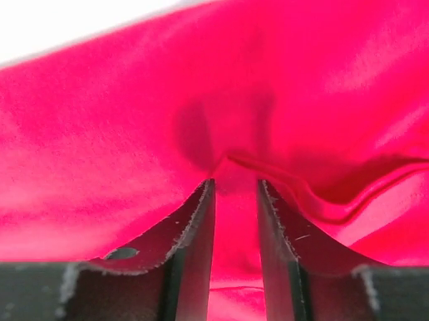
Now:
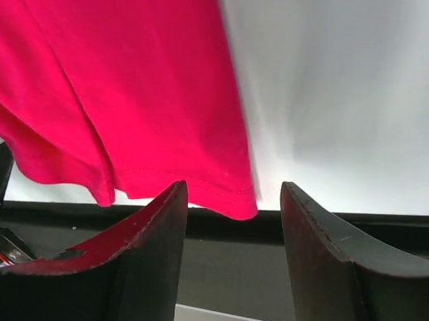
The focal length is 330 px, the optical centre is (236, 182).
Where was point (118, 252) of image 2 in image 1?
on the gripper
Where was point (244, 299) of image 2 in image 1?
out of view
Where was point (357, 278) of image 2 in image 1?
on the gripper
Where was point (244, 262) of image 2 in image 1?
out of view
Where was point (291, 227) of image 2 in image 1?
on the gripper
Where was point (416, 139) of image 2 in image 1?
out of view
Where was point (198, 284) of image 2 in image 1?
out of view
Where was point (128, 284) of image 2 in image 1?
on the gripper
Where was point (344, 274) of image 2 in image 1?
on the gripper
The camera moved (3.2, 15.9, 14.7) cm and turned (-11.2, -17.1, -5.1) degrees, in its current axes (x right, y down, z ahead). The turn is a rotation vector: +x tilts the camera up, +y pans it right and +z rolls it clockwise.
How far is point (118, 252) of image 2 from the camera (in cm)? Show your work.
Same point in image 1: it moves with the camera, so can't triangulate
Estimated depth ~ 7.3 cm
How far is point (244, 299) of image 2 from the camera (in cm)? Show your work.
Same point in image 1: out of view, so can't triangulate
Estimated depth ~ 28.5 cm
